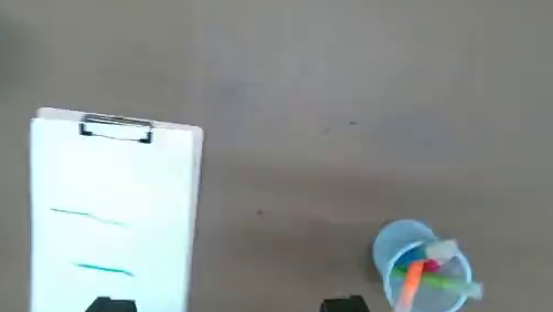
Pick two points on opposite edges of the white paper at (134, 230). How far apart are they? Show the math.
Physical span ≈ 22.7 cm
Edge pixels: (30, 220), (194, 237)
Span in pixels = √((194 − 30)² + (237 − 220)²) = 165 px
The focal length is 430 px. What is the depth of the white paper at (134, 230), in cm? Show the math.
Depth = focal length × physical span ÷ span in pixels = 430 × 22.7 ÷ 165 = 59.2 cm
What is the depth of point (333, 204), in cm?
53.9
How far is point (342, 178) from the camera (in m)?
0.533
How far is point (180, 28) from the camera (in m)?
0.523
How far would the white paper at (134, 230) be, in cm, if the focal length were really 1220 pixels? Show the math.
Depth = focal length × physical span ÷ span in pixels = 1220 × 22.7 ÷ 165 = 167.8 cm
